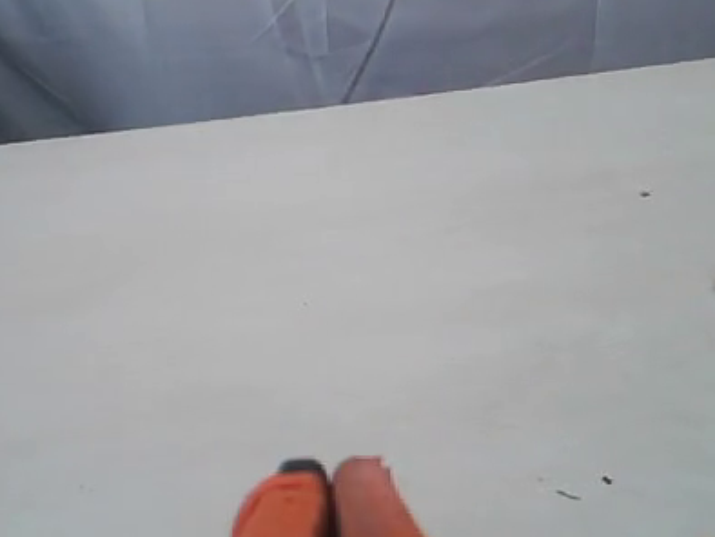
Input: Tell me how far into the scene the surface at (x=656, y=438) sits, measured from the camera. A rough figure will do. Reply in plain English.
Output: The camera is 38 cm from the surface at (x=656, y=438).
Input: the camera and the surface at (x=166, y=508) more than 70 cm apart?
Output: No.
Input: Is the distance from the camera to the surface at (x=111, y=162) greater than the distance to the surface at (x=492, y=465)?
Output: Yes.
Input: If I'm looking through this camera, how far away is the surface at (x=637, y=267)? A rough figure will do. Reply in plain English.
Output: About 49 cm.
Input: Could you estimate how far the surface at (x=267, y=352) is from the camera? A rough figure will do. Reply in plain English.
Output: Approximately 44 cm.
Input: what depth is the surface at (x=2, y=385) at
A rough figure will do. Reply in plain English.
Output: It's about 43 cm away.
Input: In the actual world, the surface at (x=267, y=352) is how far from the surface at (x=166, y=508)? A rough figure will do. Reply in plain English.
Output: It's about 10 cm.
